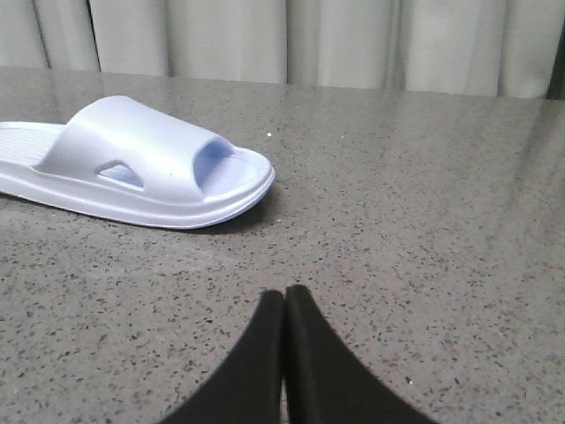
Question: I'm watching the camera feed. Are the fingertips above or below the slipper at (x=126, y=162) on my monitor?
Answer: below

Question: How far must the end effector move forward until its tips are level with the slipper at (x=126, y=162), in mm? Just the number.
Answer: 161

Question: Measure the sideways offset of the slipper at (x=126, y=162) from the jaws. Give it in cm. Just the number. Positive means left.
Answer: 9.6

